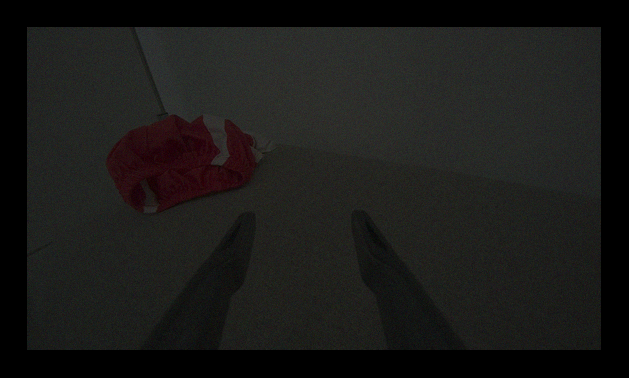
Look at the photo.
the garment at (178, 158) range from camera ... 403 millimeters
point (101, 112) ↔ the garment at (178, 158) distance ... 734 millimeters
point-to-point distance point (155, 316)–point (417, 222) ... 279 millimeters
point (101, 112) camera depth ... 854 millimeters
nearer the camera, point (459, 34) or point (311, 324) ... point (311, 324)
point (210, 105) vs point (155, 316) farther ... point (210, 105)
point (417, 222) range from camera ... 257 millimeters
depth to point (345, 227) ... 263 millimeters
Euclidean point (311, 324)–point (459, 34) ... 527 millimeters
